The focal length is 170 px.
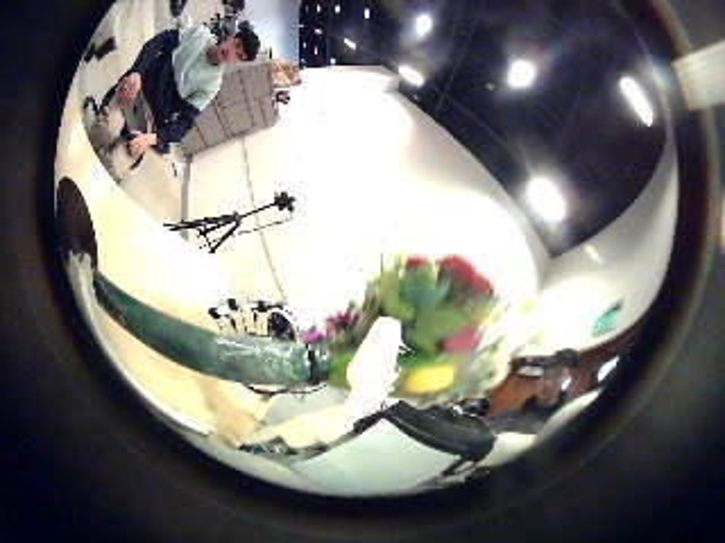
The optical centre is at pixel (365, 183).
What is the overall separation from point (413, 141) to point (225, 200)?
2.358 metres

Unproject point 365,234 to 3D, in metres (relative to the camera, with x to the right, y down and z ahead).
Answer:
(0.005, 0.424, 1.404)

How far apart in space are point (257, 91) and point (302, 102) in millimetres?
990

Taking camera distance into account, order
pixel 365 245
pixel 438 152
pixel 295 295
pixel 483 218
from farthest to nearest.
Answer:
pixel 438 152 > pixel 483 218 > pixel 365 245 > pixel 295 295

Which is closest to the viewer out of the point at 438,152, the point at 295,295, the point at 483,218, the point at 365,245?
the point at 295,295

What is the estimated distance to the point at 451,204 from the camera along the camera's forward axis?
171.6 cm

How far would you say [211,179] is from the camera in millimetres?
1460

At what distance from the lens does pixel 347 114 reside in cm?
251.1

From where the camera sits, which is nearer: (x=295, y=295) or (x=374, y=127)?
(x=295, y=295)

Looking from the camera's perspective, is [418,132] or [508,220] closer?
[508,220]

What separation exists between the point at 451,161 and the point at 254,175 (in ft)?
7.895

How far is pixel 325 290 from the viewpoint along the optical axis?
3.558 ft

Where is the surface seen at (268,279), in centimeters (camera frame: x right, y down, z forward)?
(-72.8, 72.2, 107.7)

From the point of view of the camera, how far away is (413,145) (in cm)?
225.4

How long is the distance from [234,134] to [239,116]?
10.76 inches

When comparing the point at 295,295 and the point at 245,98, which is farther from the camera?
the point at 245,98

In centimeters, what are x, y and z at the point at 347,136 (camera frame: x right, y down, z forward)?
(-22.5, -60.1, 216.1)

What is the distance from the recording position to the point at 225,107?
1.522 metres

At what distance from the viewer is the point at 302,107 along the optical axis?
2478mm

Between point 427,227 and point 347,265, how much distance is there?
2.601 ft

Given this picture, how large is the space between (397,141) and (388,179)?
72.0 centimetres

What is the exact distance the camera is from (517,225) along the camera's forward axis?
1.654 meters

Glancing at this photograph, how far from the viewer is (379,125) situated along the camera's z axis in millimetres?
2429
